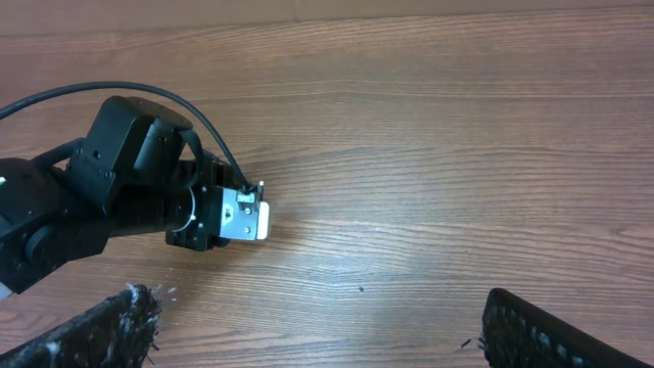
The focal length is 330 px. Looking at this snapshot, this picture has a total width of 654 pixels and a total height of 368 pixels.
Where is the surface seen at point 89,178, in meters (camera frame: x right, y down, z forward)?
(-0.186, -0.003, 0.261)

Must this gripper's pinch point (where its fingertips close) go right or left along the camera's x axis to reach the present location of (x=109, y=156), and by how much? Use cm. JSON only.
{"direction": "left", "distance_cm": 16.6}

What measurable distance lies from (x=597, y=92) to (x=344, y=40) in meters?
0.42

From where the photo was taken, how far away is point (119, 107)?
25.3 centimetres

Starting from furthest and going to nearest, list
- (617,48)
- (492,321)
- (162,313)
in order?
(617,48) > (162,313) > (492,321)

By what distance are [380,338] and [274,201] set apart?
0.822ft

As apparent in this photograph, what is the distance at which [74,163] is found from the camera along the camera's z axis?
26.4 cm

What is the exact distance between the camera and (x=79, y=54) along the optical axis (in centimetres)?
66.5

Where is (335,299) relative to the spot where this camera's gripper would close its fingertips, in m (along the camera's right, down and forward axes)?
(0.017, 0.131, 0.376)

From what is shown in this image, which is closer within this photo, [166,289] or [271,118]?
[166,289]

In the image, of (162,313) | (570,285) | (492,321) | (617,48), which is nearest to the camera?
(492,321)

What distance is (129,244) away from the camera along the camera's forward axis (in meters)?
0.53

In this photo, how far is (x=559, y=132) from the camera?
1.647 ft

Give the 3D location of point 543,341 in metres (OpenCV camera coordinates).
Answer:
(0.047, 0.034, 0.070)

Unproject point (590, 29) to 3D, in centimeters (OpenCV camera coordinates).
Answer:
(44.3, -25.5, 54.7)

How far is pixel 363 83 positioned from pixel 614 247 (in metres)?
0.43

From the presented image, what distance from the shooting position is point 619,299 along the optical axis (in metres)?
0.43

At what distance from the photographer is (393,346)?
44.4 cm

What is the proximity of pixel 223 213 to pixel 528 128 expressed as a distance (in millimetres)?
467

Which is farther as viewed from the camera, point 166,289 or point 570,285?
point 166,289

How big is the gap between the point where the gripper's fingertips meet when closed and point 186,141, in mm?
245

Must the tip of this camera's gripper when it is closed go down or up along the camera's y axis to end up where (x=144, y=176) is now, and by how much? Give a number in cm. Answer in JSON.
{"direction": "up", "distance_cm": 4.0}

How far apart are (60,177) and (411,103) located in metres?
0.47

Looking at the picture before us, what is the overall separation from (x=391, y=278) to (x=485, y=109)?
305 millimetres

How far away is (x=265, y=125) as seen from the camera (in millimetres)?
566

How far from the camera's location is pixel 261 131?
1.848 ft

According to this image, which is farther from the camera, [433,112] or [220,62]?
[220,62]
